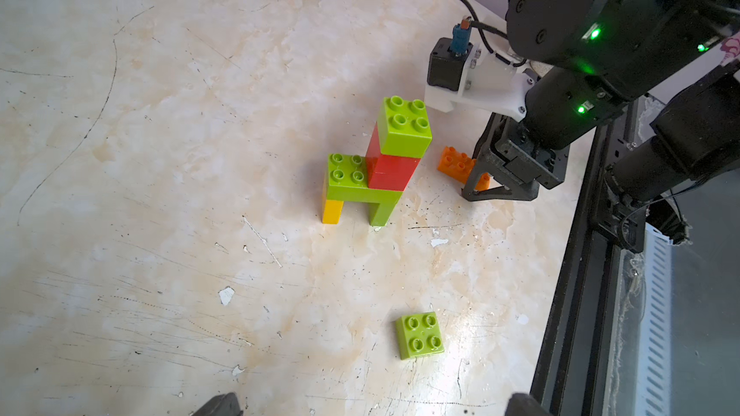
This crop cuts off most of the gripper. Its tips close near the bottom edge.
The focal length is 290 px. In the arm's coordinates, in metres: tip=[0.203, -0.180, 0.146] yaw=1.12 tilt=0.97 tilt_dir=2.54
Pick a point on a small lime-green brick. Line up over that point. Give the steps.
Small lime-green brick: pixel (420, 335)
Spot straight below the gripper: (328, 410)
Gap right in the image: about 0.071 m
Gap up in the image: about 0.050 m
Image right, in the arm's axes = (cos(yaw), sin(yaw)) = (cos(1.12), sin(1.12)) = (0.436, 0.900)
Image up, in the arm's axes = (-sin(yaw), cos(yaw)) = (-0.900, 0.436)
Move = gap right * image right + gap up * image up = 0.071 * (0.436, 0.900) + 0.050 * (-0.900, 0.436) = (-0.014, 0.086) m
New position = tip + move = (0.203, -0.180) + (-0.014, 0.086) = (0.189, -0.094) m
Length of the move = sqrt((-0.014)^2 + 0.086^2) = 0.087 m
Lined up to begin with (within 0.02 m)? 0.087 >= 0.02, so no
